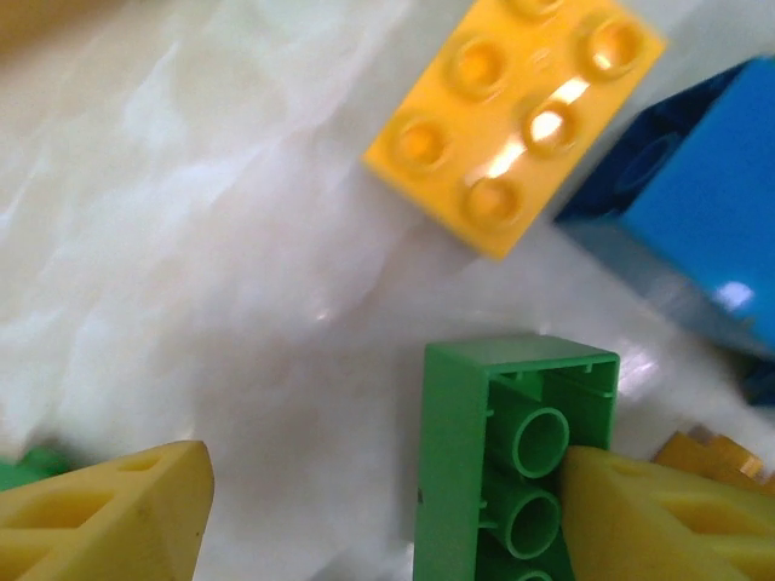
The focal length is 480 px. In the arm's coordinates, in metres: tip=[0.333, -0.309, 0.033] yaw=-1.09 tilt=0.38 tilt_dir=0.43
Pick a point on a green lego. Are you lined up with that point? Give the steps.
Green lego: pixel (506, 402)
Going straight down, the gripper lands at: (381, 436)
Error right in the picture ≈ 0.023 m
Error up in the picture ≈ 0.014 m
Picture right, in the arm's axes = (cos(yaw), sin(yaw)) = (cos(-1.09), sin(-1.09)) = (0.462, -0.887)
Picture up, in the arm's axes = (-sin(yaw), cos(yaw)) = (0.887, 0.462)
Move = error right * picture right + error up * picture up = 0.023 * (0.462, -0.887) + 0.014 * (0.887, 0.462) = (0.023, -0.014) m
Goal = tip + move = (0.333, -0.309) + (0.023, -0.014) = (0.356, -0.323) m
Length of the move = sqrt(0.023^2 + (-0.014)^2) = 0.027 m
Lined up (within 0.02 m)? 0.027 >= 0.02, so no
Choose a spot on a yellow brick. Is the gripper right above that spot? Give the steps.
Yellow brick: pixel (530, 78)
Going straight down, the gripper lands at: (381, 436)
Error right in the picture ≈ 0.025 m
Error up in the picture ≈ 0.072 m
Picture right, in the arm's axes = (cos(yaw), sin(yaw)) = (cos(-1.09), sin(-1.09)) = (0.462, -0.887)
Picture up, in the arm's axes = (-sin(yaw), cos(yaw)) = (0.887, 0.462)
Move = error right * picture right + error up * picture up = 0.025 * (0.462, -0.887) + 0.072 * (0.887, 0.462) = (0.075, 0.011) m
Goal = tip + move = (0.333, -0.309) + (0.075, 0.011) = (0.408, -0.298) m
Length of the move = sqrt(0.075^2 + 0.011^2) = 0.076 m
Lined up (within 0.02 m)? 0.076 >= 0.02, so no
